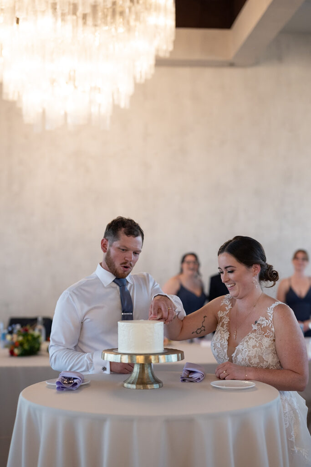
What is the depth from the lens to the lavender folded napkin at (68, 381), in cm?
214.3
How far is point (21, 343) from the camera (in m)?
4.070
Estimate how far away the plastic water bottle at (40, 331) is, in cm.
468.4
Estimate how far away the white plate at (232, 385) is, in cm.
223.2
